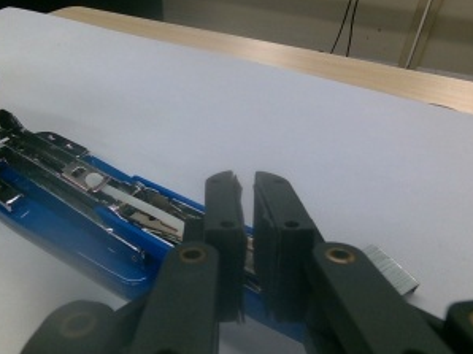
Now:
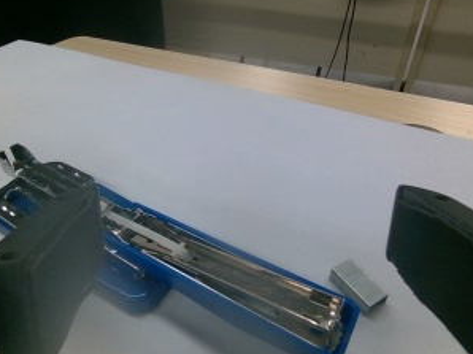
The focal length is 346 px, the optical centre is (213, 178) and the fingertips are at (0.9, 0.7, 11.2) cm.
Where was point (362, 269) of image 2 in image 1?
[388, 255]
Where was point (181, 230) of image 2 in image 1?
[187, 207]
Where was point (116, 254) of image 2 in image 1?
[113, 233]
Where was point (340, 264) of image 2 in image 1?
[364, 249]
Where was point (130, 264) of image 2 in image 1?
[129, 244]
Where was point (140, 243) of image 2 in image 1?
[141, 221]
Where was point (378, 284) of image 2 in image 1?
[407, 272]
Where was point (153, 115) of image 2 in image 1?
[152, 85]
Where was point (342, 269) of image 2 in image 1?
[367, 254]
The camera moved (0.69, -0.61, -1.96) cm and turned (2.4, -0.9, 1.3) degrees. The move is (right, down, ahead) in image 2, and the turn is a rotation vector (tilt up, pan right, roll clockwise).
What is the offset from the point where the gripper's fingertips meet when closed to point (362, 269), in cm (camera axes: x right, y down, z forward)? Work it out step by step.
In image 1: (388, 255)
Lens distortion: small
With the camera's turn undone = (388, 255) rotated by (-2.4, 0.9, -1.3) degrees = (399, 267)
Disparity in x = 399 − 362 = 37 px
Pixels from centre = 399 − 213 = 186 px
Depth = (focal length × move right − pixels from centre × move ahead) / disparity = (346 × 0.69 − 186 × (-1.96)) / 37 = (238.74 − (-364.56)) / 37 = 603.3 / 37 = 16.3 cm
Right of the camera = (x − centre x) × depth / focal length = (362 − 213) × 16.3 / 346 = 7.0 cm
Down from the camera = (y − centre y) × depth / focal length = (269 − 178) × 16.3 / 346 = 4.3 cm
Offset = (right, down, depth) − fingertips = (7.0, 4.3, 16.3) − (0.9, 0.7, 11.2) = (6.1, 3.6, 5.1) cm
Would the fingertips close on that exact spot? no
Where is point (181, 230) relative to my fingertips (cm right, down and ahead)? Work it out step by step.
In image 1: (187, 207)
Lens distortion: small
With the camera's turn undone = (187, 207) rotated by (-2.4, 0.9, -1.3) degrees = (193, 222)
Disparity in x = 193 − 181 = 12 px
Pixels from centre = 193 − 213 = -20 px
Depth = (focal length × move right − pixels from centre × move ahead) / disparity = (346 × 0.69 − (-20) × (-1.96)) / 12 = (238.74 − 39.2) / 12 = 199.54 / 12 = 16.6 cm
Right of the camera = (x − centre x) × depth / focal length = (181 − 213) × 16.6 / 346 = -1.5 cm
Down from the camera = (y − centre y) × depth / focal length = (230 − 178) × 16.6 / 346 = 2.5 cm
Offset = (right, down, depth) − fingertips = (-1.5, 2.5, 16.6) − (0.9, 0.7, 11.2) = (-2.4, 1.8, 5.4) cm
Would the fingertips close on that exact spot? no
